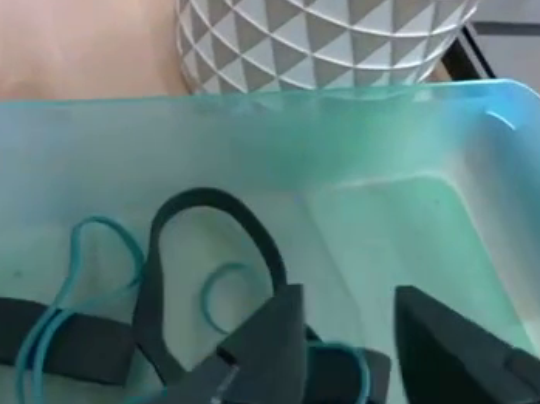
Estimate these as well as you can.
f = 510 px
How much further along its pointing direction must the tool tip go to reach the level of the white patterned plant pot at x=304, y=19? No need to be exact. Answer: It's 4 inches.
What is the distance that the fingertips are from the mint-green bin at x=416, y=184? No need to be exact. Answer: I'd put it at 7 inches.
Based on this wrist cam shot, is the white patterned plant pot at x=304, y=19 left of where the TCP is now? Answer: Yes.
